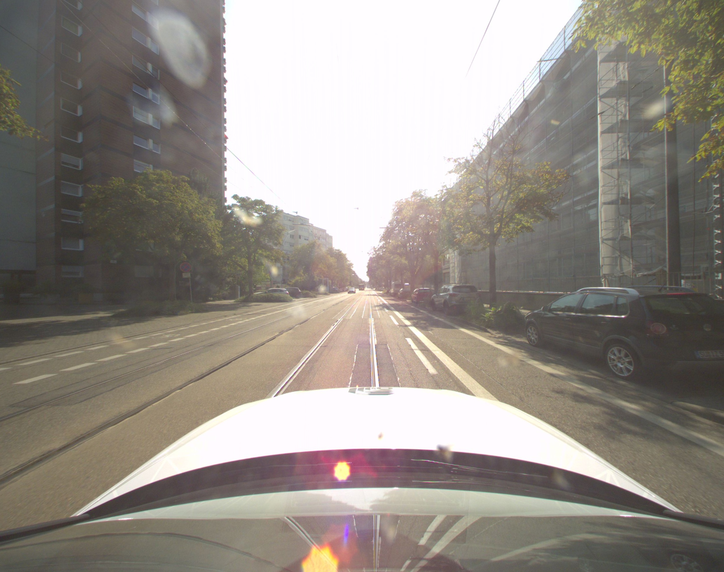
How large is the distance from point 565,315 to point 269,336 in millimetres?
7835

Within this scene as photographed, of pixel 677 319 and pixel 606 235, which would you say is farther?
pixel 606 235

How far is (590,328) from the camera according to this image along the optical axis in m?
5.17

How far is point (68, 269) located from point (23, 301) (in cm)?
413

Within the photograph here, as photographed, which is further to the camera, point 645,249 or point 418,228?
point 418,228

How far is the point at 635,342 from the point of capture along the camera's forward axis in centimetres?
436

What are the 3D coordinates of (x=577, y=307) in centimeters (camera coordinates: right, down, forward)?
(447, 47, 576)

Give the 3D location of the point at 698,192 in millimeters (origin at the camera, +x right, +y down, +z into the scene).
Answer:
(13473, -3705, 11014)

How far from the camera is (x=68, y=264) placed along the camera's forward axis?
27.3 m

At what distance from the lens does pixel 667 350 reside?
13.6 feet

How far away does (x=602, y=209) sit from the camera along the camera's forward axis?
1535 cm

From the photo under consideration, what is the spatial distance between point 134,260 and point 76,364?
29510mm

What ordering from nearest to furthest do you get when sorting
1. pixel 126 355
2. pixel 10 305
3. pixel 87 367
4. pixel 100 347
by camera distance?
pixel 87 367, pixel 126 355, pixel 100 347, pixel 10 305

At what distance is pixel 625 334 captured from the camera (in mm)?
4542

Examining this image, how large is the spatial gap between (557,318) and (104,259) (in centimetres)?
3096

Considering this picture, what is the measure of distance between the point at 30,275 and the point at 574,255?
58.3m

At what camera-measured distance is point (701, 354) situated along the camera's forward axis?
4065mm

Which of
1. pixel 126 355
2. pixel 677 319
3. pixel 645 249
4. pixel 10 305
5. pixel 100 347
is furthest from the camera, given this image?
pixel 10 305

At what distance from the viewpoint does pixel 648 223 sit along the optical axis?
13033 millimetres

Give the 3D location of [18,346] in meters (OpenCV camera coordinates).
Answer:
(-9.81, 1.73, 7.62)

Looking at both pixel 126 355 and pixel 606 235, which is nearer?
pixel 126 355

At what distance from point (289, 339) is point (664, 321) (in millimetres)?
7893

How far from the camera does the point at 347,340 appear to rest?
7.60 meters
